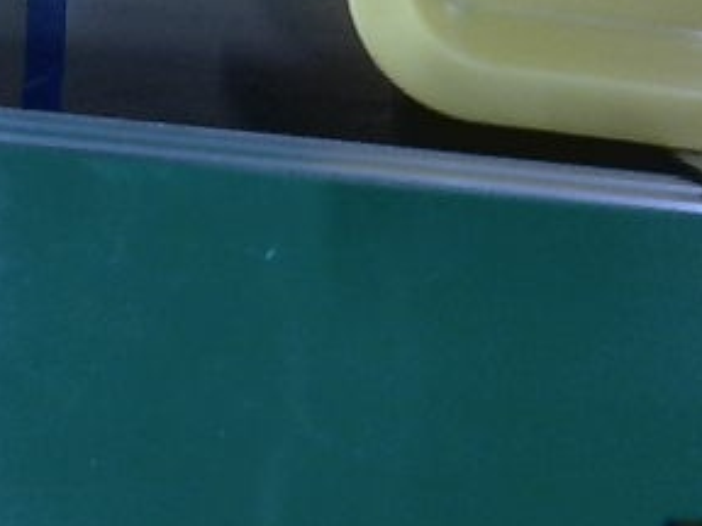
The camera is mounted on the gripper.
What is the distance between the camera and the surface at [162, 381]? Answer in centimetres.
Roughly 23.5 centimeters from the viewpoint.
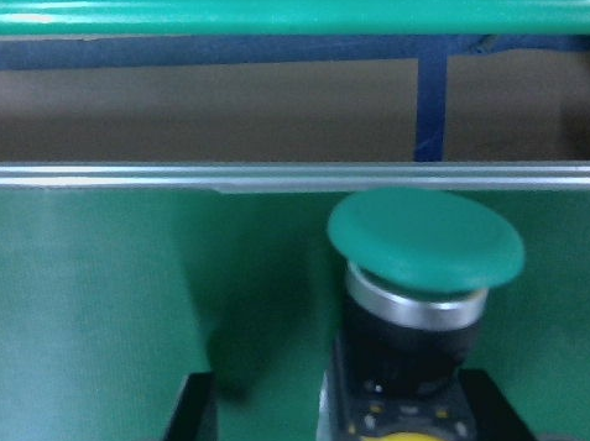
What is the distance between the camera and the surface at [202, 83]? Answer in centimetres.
Roughly 19.7 centimeters from the viewpoint.
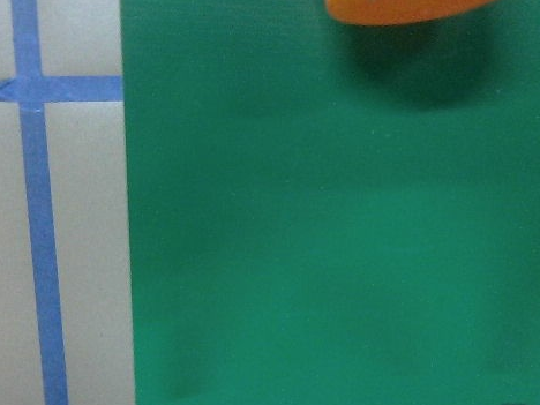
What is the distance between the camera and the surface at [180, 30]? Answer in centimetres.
Roughly 14.7 centimeters from the viewpoint.
